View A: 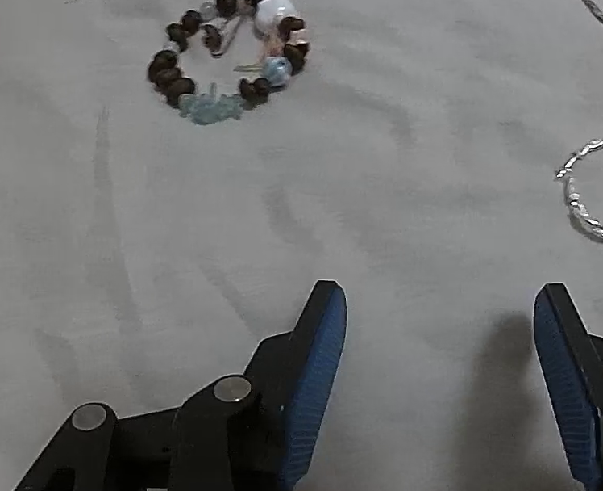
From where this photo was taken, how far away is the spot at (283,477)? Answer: The spot at (283,477) sits about 75 mm away.
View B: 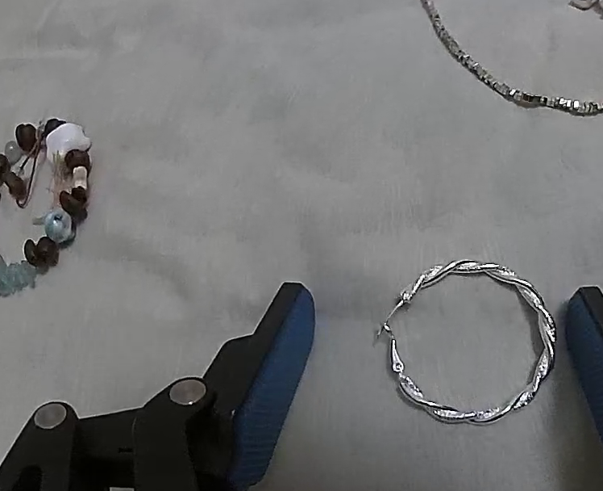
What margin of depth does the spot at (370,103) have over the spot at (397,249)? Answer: 24 mm farther.
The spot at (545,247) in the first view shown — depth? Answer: Looks like 135 mm.
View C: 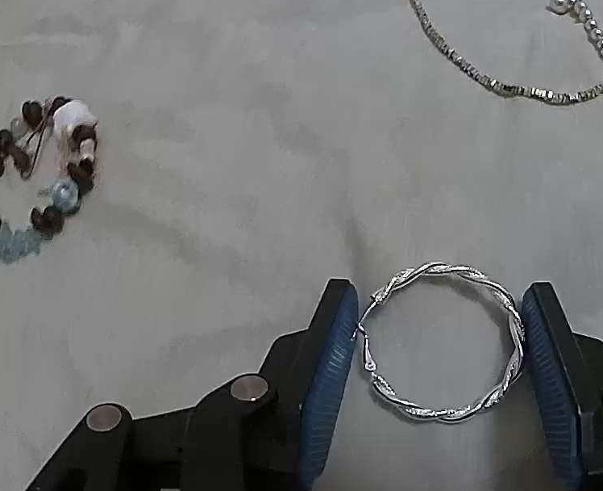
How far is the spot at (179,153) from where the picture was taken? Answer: 160 mm, roughly.
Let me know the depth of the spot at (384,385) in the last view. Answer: It's about 114 mm away.
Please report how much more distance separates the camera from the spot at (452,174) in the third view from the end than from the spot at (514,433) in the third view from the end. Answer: The spot at (452,174) in the third view from the end sits 34 mm further back.
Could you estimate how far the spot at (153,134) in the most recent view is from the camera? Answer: The depth is 166 mm.
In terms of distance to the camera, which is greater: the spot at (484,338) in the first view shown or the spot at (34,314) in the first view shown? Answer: Looks like the spot at (34,314) in the first view shown.
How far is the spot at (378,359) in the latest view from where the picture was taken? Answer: About 118 mm from the camera.
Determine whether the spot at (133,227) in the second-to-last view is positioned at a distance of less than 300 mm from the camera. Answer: Yep.
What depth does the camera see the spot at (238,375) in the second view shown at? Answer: That's 90 mm.
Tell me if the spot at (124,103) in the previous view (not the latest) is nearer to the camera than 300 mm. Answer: Yep.
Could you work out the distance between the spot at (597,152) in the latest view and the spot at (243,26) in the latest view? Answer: About 142 mm.
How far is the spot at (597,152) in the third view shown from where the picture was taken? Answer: The spot at (597,152) in the third view shown sits about 131 mm away.
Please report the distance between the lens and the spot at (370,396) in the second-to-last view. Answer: Approximately 108 mm.
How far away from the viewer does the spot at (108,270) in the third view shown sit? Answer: The spot at (108,270) in the third view shown sits about 144 mm away.
